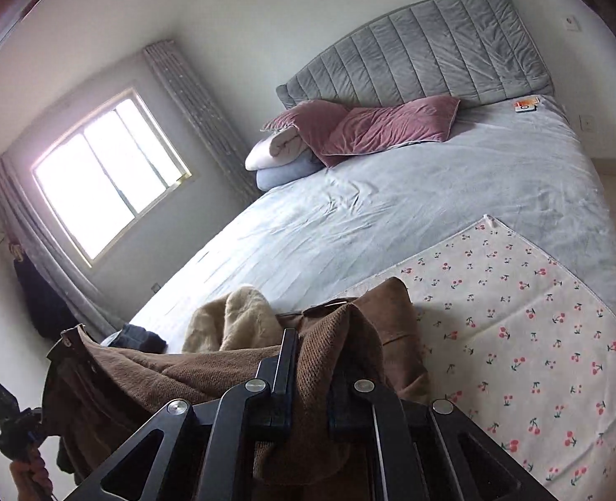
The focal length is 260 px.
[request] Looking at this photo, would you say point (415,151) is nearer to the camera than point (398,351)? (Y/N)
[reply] N
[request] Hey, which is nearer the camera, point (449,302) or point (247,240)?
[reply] Point (449,302)
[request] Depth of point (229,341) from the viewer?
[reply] 15.8 in
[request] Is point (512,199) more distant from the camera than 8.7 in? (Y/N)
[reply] Y
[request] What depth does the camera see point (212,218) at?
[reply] 94.7 in
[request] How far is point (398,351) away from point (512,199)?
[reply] 15.1 in
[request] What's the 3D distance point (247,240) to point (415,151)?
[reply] 29.3 in
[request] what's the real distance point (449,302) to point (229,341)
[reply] 13.7 in
